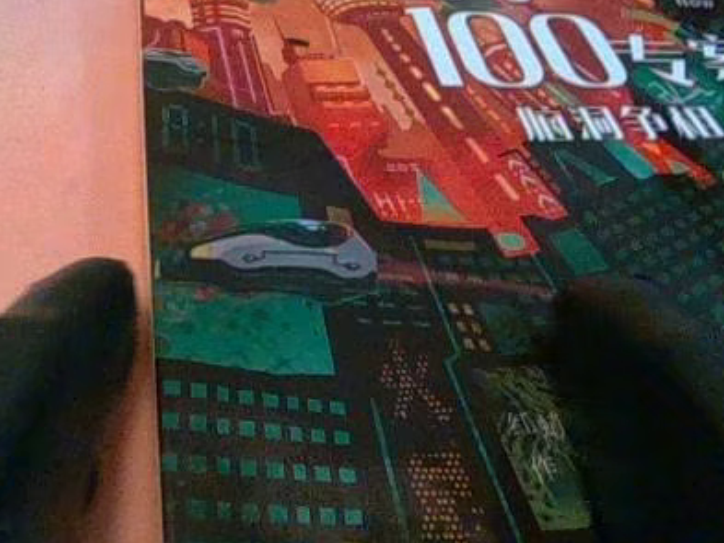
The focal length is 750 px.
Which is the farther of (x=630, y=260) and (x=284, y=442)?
(x=630, y=260)

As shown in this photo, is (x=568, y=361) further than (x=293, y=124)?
No

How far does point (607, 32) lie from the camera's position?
0.529 ft

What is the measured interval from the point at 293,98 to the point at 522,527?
7.9 centimetres

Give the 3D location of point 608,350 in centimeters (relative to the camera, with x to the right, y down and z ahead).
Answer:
(2.9, 0.9, 9.3)

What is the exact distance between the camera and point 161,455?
9.1cm

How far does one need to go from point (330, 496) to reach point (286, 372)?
17mm

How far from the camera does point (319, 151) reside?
126 mm

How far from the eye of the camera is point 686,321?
0.09 meters

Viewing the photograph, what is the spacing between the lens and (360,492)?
0.305 ft

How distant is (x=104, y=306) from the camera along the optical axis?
3.48 inches

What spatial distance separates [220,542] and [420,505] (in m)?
0.02

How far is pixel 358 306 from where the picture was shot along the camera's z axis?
0.11 m

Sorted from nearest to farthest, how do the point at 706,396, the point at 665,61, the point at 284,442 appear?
the point at 706,396 < the point at 284,442 < the point at 665,61

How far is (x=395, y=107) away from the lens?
0.448 ft

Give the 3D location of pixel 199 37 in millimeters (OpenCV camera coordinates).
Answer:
(-31, -44, 137)

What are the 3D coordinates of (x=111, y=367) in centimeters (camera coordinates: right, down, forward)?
(-3.0, 1.1, 8.8)

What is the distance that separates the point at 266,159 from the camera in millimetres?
123

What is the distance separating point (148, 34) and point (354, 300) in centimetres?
6.7

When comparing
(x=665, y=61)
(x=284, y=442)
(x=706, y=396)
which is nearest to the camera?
(x=706, y=396)

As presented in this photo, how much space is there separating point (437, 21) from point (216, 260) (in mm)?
76

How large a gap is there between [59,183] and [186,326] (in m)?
0.04

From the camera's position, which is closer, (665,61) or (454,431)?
(454,431)
